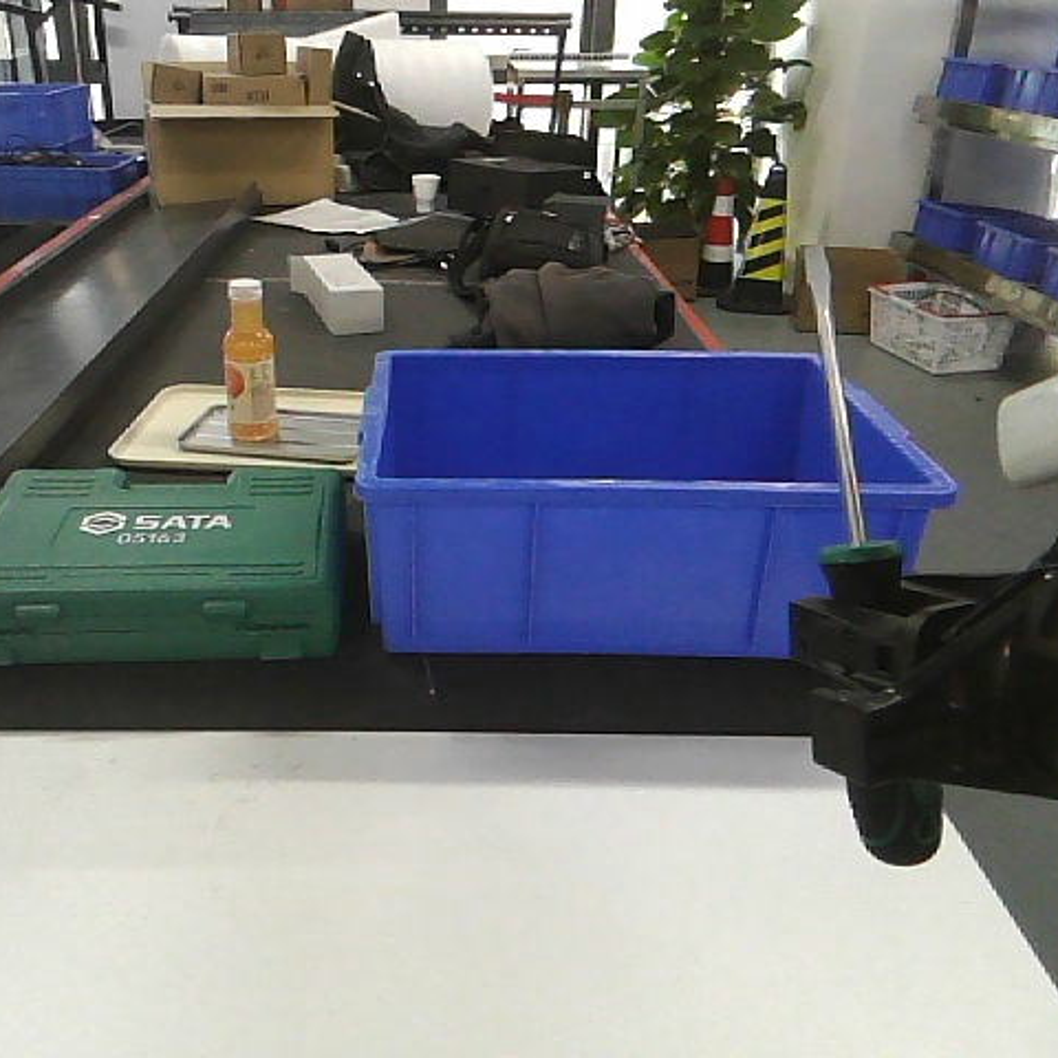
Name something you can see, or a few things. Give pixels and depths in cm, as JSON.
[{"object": "flat screwdriver green handle", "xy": [893, 823], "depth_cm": 36.0}, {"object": "blue crate on conveyor", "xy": [67, 188], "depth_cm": 299.4}, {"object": "black bag", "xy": [569, 228], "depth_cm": 214.8}, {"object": "large blue plastic bin", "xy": [534, 503], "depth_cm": 86.9}, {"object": "beige plastic tray", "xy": [150, 426], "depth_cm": 141.2}, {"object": "white paper cup", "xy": [424, 186], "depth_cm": 276.8}]
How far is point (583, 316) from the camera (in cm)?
156.0
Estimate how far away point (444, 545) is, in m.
0.90
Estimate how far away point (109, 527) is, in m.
1.02
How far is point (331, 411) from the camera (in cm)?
148.1
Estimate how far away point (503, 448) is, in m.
1.20
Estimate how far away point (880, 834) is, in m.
0.36
